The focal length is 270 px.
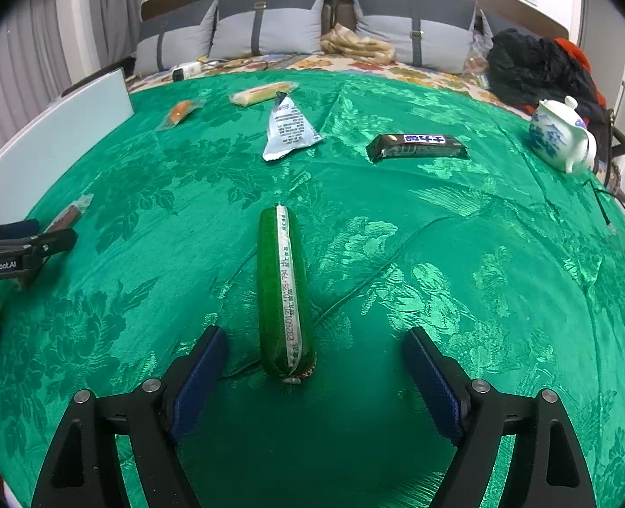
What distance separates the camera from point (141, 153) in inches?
9.77

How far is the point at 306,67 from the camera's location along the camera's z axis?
29.35 inches

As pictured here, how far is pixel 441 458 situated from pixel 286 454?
66 millimetres

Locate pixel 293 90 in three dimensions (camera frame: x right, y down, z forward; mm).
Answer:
(-28, -239, 338)

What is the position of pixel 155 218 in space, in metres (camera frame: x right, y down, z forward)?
(-0.118, -0.028, 0.175)

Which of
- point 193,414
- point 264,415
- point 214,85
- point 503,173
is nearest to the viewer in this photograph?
point 193,414

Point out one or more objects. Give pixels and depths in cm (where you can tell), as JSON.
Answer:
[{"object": "white triangular pouch", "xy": [287, 128], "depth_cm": 20.1}, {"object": "black chocolate bar", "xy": [417, 145], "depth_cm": 20.6}, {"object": "green sausage stick", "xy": [282, 289], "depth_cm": 11.0}, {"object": "blue-and-white teapot", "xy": [560, 136]}]

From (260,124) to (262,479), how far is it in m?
0.303

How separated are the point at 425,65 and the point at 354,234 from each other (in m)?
1.169

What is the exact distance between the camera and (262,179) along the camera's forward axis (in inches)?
7.73

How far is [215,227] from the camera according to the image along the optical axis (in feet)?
0.543

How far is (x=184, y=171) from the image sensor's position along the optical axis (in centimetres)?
21.3

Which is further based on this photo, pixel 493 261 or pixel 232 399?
pixel 493 261

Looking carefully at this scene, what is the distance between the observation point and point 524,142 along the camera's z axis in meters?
0.276

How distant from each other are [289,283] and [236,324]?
37mm

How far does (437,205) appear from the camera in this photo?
0.175m

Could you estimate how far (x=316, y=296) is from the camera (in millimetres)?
132

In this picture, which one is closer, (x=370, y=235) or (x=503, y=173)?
(x=370, y=235)
